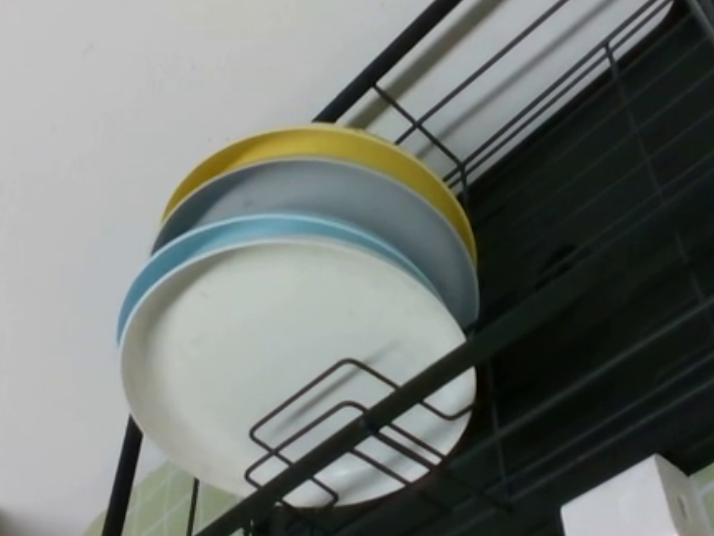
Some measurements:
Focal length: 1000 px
Operator: Who's closer to the camera, the spot at column 638, row 370 or the spot at column 20, row 330?
Robot: the spot at column 638, row 370
Operator: What's the straight distance from the spot at column 577, row 281 over to the spot at column 638, row 370?
Robot: ~11.0 cm
Operator: camera to the spot at column 292, row 112 longer than camera to the spot at column 577, row 281? (Y/N)
Robot: Y
